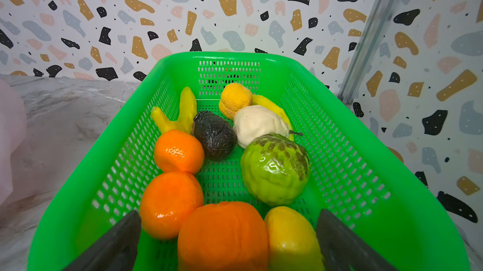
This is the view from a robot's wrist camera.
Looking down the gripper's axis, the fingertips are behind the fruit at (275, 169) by 7.4 cm.
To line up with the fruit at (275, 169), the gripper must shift right.
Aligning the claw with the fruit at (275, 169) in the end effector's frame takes 4.7 cm to the right and 3.6 cm down.
